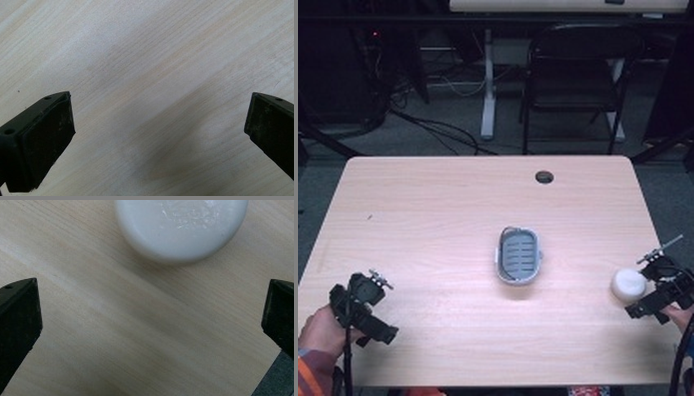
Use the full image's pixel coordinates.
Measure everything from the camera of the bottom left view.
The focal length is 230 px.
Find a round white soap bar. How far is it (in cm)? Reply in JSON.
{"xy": [181, 201], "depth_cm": 10.4}
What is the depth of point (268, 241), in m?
0.142
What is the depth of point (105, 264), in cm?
14.6
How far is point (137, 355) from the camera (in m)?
0.150
